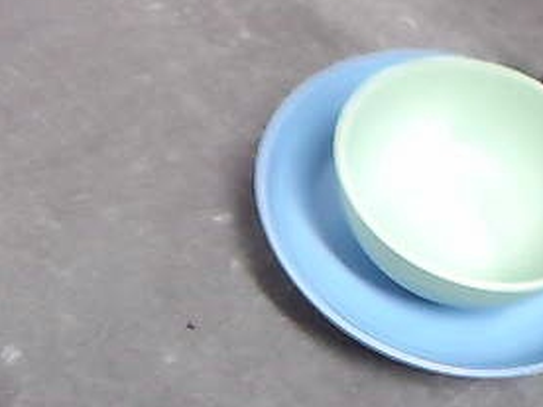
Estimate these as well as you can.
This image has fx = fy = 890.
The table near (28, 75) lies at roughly 535 millimeters from the camera.
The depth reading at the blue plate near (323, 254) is 457 millimeters.
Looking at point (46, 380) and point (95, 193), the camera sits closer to point (46, 380).
